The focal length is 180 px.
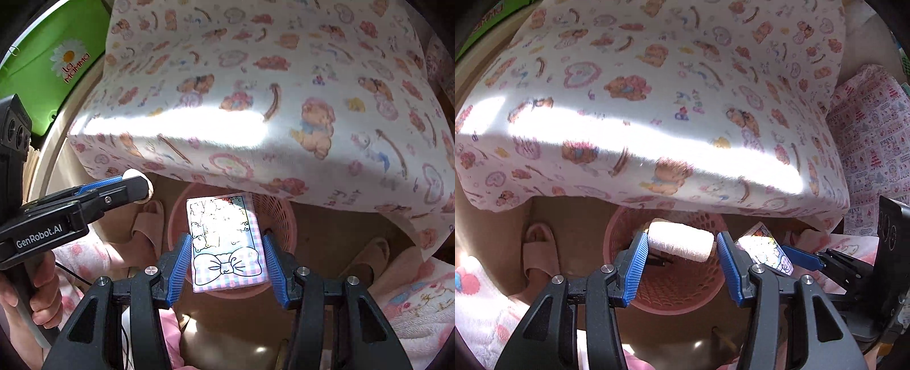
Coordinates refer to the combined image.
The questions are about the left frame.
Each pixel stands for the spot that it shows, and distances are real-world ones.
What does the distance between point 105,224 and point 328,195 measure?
58.1 cm

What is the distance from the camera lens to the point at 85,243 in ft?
0.992

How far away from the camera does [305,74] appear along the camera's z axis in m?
0.114

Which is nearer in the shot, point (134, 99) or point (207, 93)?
point (207, 93)

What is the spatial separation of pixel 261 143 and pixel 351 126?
0.218ft

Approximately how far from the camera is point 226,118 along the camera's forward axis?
0.118 metres

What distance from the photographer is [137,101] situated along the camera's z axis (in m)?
0.160

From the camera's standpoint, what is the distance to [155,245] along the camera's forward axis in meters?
0.502

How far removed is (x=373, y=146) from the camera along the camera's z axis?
0.084 m

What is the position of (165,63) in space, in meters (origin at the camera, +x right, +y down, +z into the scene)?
(-0.082, -0.168, 0.175)

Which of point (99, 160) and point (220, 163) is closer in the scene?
point (220, 163)

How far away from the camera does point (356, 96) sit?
97mm

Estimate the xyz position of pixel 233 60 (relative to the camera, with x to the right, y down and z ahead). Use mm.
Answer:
(5, -131, 140)

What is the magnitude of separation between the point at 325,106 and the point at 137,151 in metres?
0.176

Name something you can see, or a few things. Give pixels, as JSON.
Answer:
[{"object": "green bin", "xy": [42, 77]}]

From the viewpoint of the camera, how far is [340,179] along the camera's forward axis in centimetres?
10.1

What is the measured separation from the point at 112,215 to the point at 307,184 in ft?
1.854

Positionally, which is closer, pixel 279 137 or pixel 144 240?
pixel 279 137
